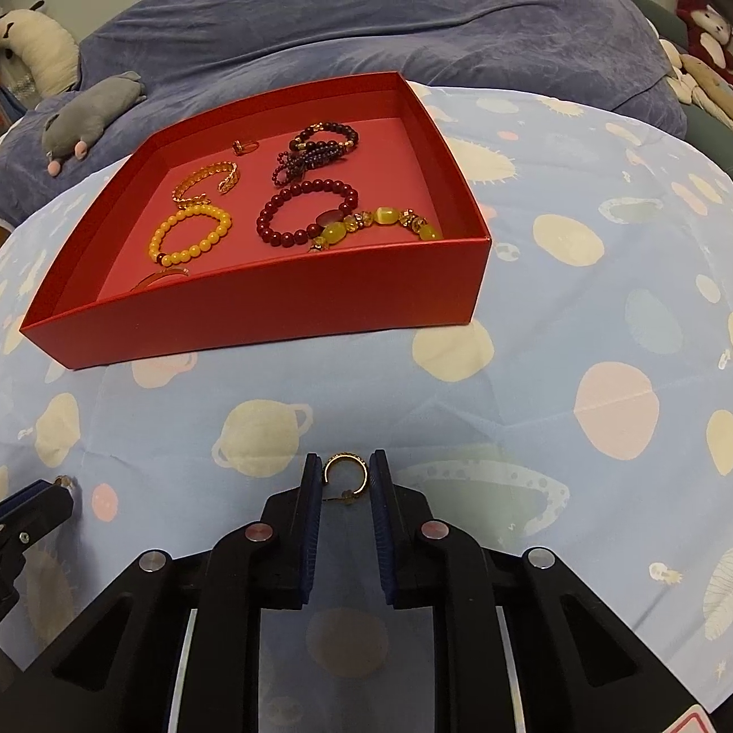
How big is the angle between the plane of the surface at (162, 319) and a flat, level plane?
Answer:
89 deg.
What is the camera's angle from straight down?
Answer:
29 deg.
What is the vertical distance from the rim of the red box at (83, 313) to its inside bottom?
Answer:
4.9 cm.
